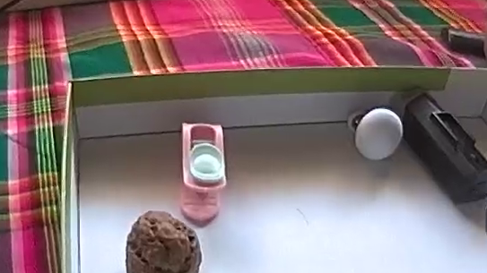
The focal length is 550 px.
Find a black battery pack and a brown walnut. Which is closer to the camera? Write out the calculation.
Black battery pack: pixel (453, 146), depth ≈ 24.7 cm
Brown walnut: pixel (161, 252), depth ≈ 18.6 cm
Comparison: 18.6 < 24.7
Answer: brown walnut
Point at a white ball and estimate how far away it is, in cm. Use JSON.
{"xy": [380, 136], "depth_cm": 25.7}
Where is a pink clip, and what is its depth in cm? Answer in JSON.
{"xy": [203, 170], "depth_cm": 22.4}
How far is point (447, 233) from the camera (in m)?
0.233
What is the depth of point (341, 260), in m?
0.220
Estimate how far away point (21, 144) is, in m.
0.267
